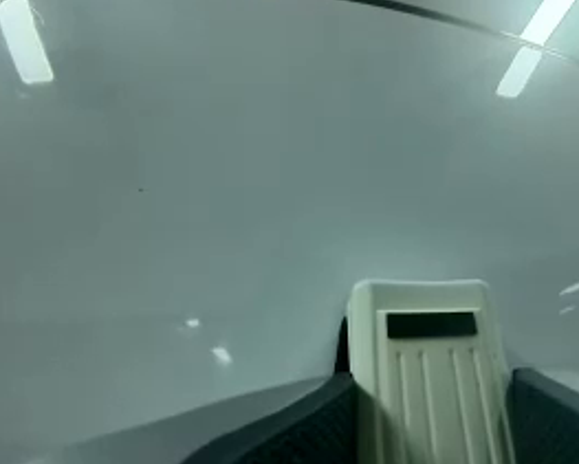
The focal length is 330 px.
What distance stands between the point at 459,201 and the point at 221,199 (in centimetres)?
12.4

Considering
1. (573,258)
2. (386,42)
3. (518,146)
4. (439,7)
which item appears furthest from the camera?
(439,7)

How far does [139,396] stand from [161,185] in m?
0.09

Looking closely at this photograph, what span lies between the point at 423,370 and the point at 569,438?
0.154 ft

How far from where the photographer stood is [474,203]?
16.7 centimetres

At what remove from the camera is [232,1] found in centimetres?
27.3

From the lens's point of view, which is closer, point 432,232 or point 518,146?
point 432,232

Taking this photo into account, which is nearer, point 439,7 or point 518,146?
point 518,146

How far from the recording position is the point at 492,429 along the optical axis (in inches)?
3.10

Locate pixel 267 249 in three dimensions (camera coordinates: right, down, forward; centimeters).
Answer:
(-0.9, 0.7, 14.7)

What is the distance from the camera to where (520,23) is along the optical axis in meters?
1.98

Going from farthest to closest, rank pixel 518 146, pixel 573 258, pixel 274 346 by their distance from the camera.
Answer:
pixel 518 146
pixel 573 258
pixel 274 346

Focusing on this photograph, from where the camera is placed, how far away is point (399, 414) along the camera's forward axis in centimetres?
8.9

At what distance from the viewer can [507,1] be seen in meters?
1.84

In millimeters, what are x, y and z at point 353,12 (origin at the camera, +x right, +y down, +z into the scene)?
(48, -215, 287)

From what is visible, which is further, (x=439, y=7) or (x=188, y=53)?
(x=439, y=7)

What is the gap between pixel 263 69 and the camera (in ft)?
0.71

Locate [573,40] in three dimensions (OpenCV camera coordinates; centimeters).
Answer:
(237.6, -178.5, 194.1)

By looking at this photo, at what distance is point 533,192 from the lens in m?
0.18

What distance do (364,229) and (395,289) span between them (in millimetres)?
57

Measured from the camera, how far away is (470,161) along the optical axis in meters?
0.19

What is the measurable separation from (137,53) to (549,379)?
279 mm

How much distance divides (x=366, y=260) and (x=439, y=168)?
8.1cm
